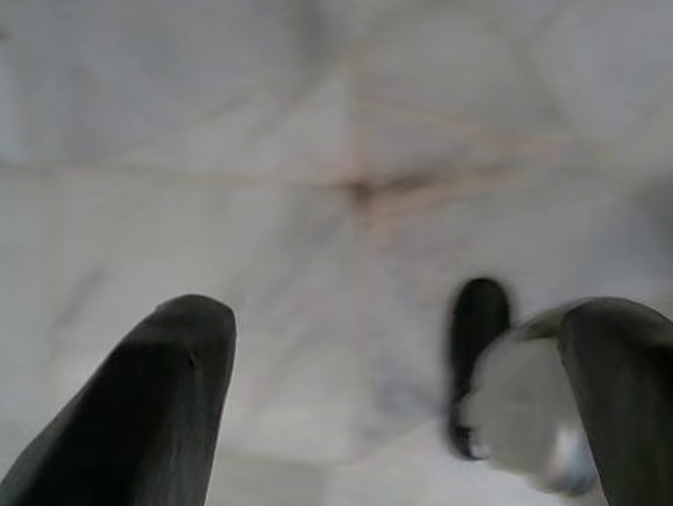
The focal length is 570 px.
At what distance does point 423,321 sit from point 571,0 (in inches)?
14.47

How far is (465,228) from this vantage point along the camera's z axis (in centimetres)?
60.1

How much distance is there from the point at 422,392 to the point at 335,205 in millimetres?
221

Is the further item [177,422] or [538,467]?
[538,467]

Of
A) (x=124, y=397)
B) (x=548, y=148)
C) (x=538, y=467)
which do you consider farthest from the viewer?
(x=548, y=148)

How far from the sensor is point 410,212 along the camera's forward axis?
23.92 inches

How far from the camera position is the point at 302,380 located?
24.52 inches

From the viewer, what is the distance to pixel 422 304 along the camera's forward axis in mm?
606

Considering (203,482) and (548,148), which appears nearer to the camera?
(203,482)

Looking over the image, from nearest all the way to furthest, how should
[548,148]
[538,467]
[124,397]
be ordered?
1. [124,397]
2. [538,467]
3. [548,148]

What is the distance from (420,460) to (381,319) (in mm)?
159

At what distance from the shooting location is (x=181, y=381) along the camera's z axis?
0.231ft

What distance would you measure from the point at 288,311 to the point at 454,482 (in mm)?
258

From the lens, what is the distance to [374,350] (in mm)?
613

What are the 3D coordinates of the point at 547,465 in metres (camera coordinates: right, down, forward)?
(0.089, 0.090, 0.234)

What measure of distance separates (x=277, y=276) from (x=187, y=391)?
0.557 metres

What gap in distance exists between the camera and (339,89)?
621 millimetres

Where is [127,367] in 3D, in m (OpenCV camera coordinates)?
(-0.026, 0.014, 0.071)

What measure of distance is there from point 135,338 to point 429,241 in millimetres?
542

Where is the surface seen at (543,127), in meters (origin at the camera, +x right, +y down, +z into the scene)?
(0.215, -0.130, 0.593)

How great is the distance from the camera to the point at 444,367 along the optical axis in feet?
1.981

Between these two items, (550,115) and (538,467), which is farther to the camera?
(550,115)

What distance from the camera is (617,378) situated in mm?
79
